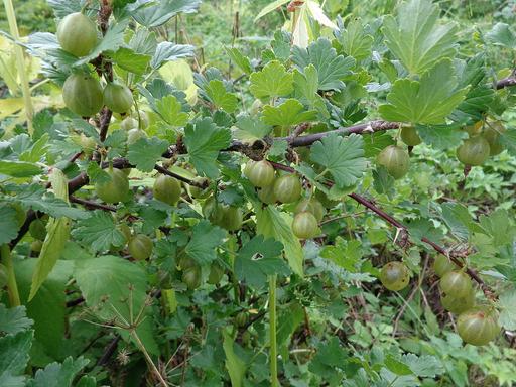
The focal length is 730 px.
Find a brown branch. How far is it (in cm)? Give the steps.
Location: (404, 228)
Endpoints: (269, 161), (495, 296)
Size in pixels = √((495 - 269)² + (296 - 161)²) = 263 px
True size ≈ 12.2 cm
Distance from the camera = focal length · true size / size in pixels = 730 · 12.2 / 263 = 33.9 cm
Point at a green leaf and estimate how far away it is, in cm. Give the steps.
Location: (52, 236)
Endpoints: (31, 299), (63, 173)
Size in pixels = √((63 - 31)² + (299 - 173)²) = 130 px
True size ≈ 5.8 cm
Distance from the camera = focal length · true size / size in pixels = 730 · 5.8 / 130 = 32.6 cm
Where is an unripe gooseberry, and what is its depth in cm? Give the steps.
Location: (77, 34)
Endpoints: (70, 14), (84, 55)
Size in pixels = √((84 - 70)² + (55 - 14)²) = 43 px
True size ≈ 1.7 cm
Distance from the camera = focal length · true size / size in pixels = 730 · 1.7 / 43 = 28.9 cm
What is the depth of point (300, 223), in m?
0.33
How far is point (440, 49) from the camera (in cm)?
30.3
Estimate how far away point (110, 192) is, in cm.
34.4
